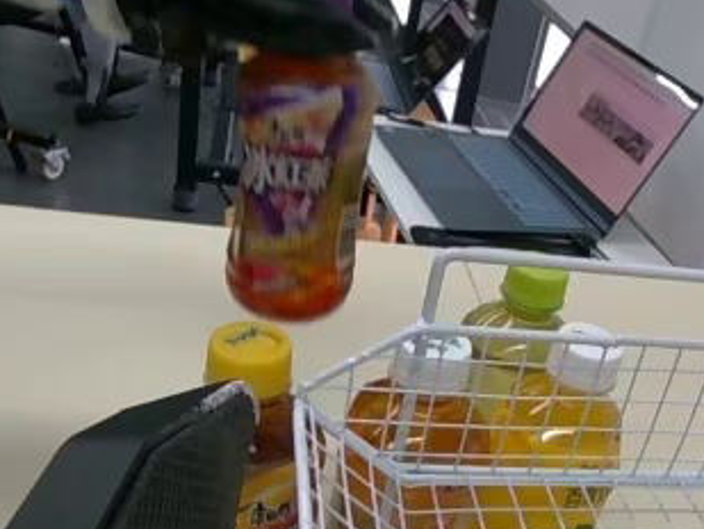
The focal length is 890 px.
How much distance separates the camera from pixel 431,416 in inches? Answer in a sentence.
The depth is 13.6 inches.
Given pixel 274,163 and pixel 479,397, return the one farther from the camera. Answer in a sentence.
That would be pixel 274,163.
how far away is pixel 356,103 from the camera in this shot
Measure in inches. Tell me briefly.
Looks like 14.8 inches.
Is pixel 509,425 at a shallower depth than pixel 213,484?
no
